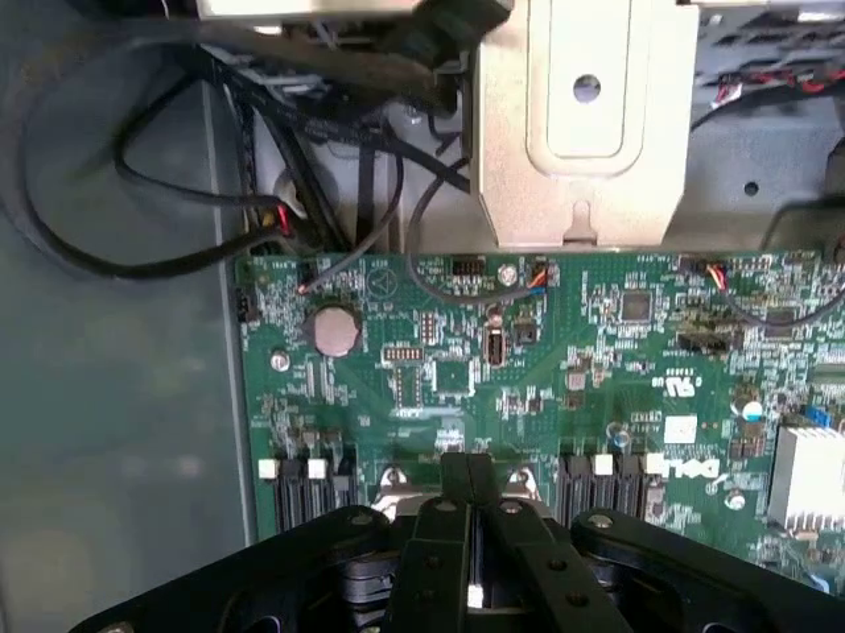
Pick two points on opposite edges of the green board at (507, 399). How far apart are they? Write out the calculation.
Actual size ≈ 22.5 cm
Edges: (245, 375), (779, 424)
Size in pixels = √((779 - 245)² + (424 - 375)²) = 536 px
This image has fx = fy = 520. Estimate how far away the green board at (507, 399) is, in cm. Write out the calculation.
Distance = focal length · actual size / size in pixels = 520 · 22.5 / 536 = 21.8 cm
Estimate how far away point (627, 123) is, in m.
0.116
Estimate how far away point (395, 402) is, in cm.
21.9
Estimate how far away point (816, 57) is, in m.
0.157
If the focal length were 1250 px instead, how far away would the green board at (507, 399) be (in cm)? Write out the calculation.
Distance = focal length · actual size / size in pixels = 1250 · 22.5 / 536 = 52.5 cm
